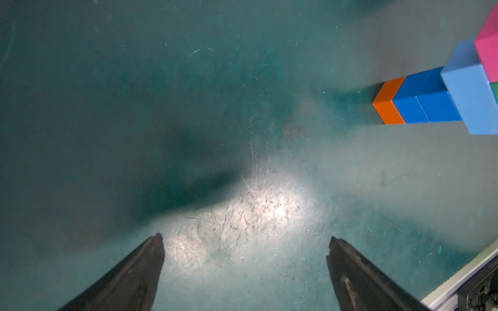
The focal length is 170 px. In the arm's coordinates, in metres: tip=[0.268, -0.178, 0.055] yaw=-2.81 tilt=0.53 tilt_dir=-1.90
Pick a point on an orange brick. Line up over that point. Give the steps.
Orange brick: pixel (382, 103)
Going straight down, the gripper lands at: (227, 216)
Gap right in the image ≈ 0.151 m
Gap up in the image ≈ 0.090 m
Image right, in the arm's axes = (cos(yaw), sin(yaw)) = (cos(-2.81), sin(-2.81)) = (-0.946, -0.326)
Image up, in the arm's axes = (-sin(yaw), cos(yaw)) = (0.326, -0.946)
Move = gap right × image right + gap up × image up = 0.151 × (-0.946, -0.326) + 0.090 × (0.326, -0.946) = (-0.114, -0.134) m
New position = tip + move = (0.268, -0.178) + (-0.114, -0.134) = (0.154, -0.312) m
Distance to move = √((-0.114)² + (-0.134)²) = 0.176 m
Lined up before the move (within 0.02 m)? 0.176 ≥ 0.02, so no
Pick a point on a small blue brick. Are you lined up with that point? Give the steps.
Small blue brick: pixel (405, 100)
Going straight down, the gripper lands at: (227, 216)
Gap right in the image ≈ 0.152 m
Gap up in the image ≈ 0.088 m
Image right, in the arm's axes = (cos(yaw), sin(yaw)) = (cos(-2.81), sin(-2.81)) = (-0.946, -0.326)
Image up, in the arm's axes = (-sin(yaw), cos(yaw)) = (0.326, -0.946)
Move = gap right × image right + gap up × image up = 0.152 × (-0.946, -0.326) + 0.088 × (0.326, -0.946) = (-0.115, -0.133) m
New position = tip + move = (0.268, -0.178) + (-0.115, -0.133) = (0.153, -0.311) m
Distance to move = √((-0.115)² + (-0.133)²) = 0.176 m
Lined up (within 0.02 m)? 0.176 ≥ 0.02, so no
